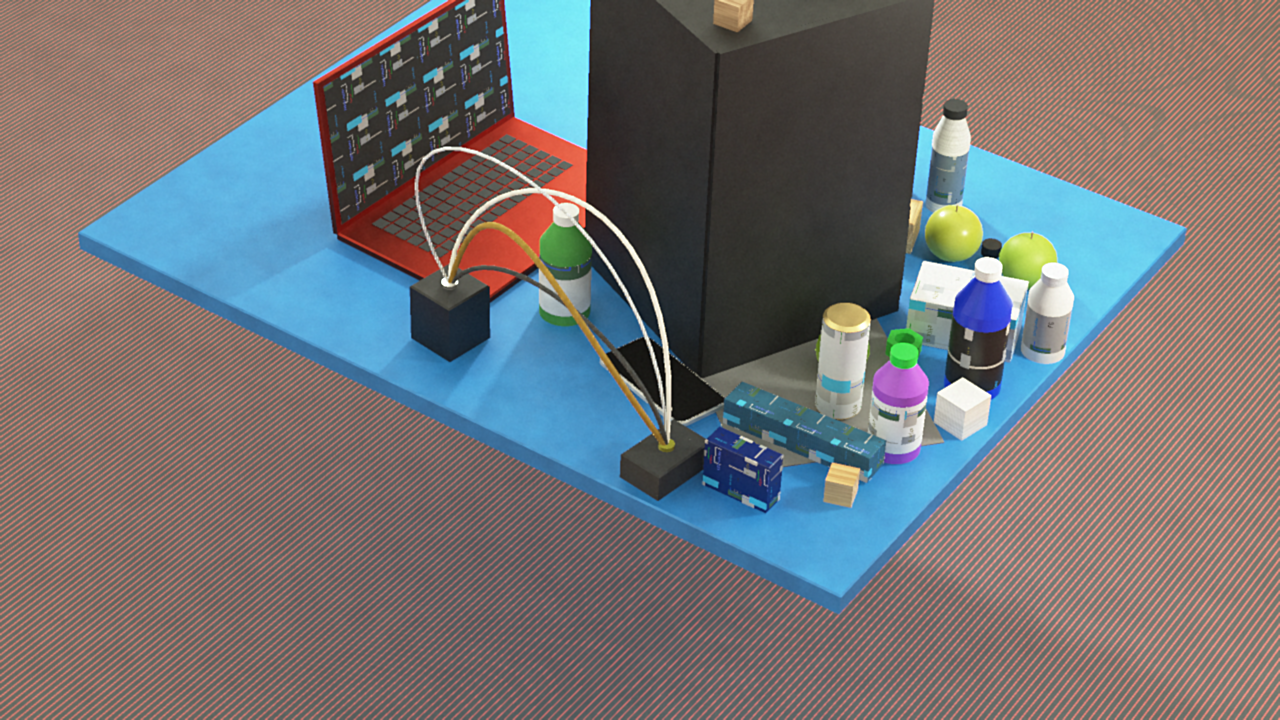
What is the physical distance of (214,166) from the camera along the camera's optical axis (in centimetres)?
344.1

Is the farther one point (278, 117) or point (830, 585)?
point (278, 117)

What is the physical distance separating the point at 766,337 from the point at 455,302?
1.202 feet

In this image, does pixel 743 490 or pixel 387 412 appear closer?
pixel 743 490

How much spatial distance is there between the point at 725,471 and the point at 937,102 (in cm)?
201.0

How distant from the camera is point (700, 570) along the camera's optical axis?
12.543 ft

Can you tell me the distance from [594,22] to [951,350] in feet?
1.83

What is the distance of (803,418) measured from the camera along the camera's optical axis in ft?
9.89

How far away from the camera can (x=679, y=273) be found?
3085mm

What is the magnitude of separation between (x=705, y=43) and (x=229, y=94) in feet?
6.76

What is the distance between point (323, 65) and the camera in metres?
4.85

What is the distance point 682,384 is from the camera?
3.10 metres

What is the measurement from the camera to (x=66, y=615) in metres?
3.71

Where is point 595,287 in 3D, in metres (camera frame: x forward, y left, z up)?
(3.262, 0.054, 0.088)

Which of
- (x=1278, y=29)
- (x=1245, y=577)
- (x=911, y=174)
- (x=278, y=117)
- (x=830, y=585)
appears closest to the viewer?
(x=830, y=585)

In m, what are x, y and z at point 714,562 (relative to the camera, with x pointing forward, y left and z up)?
(3.837, -0.107, -0.290)

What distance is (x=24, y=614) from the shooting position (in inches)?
146.04
